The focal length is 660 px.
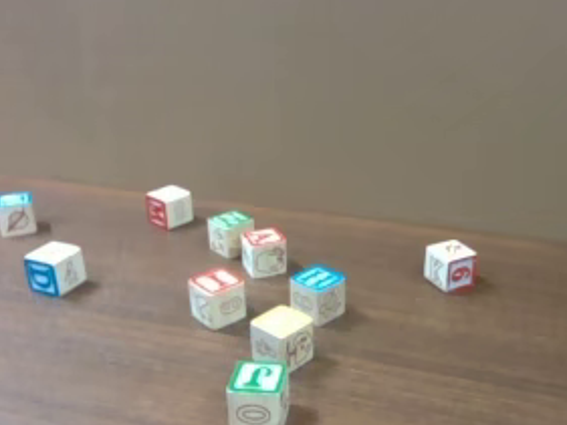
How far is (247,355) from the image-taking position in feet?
1.444

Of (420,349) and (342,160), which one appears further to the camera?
(342,160)

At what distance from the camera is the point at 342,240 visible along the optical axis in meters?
0.604

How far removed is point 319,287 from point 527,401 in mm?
161

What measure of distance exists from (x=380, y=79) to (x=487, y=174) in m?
0.131

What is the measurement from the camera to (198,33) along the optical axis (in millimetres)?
644

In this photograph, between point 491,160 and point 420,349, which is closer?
point 420,349

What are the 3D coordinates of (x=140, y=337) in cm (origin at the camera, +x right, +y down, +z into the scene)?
(-9.6, 8.7, 46.5)

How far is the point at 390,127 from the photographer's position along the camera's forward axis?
60.8 centimetres

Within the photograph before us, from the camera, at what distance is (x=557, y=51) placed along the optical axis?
0.528m

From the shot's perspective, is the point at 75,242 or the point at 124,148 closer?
the point at 75,242

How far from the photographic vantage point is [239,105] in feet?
2.157

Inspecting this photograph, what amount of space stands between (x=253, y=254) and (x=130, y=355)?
13.4 cm

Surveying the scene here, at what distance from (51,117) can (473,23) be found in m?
0.455

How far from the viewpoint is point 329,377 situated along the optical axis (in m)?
0.412

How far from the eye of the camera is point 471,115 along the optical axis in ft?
1.887

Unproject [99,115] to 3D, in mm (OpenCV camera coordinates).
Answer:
(-187, -100, 721)

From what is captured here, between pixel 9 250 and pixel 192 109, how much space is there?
0.214 metres

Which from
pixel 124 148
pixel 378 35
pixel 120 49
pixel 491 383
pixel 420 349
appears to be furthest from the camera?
pixel 124 148

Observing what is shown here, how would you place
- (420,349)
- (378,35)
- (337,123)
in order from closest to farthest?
1. (420,349)
2. (378,35)
3. (337,123)

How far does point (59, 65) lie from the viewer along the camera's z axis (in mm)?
715

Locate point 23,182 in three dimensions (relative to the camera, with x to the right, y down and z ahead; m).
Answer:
(-0.281, -0.032, 0.768)

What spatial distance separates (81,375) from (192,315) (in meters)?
0.091
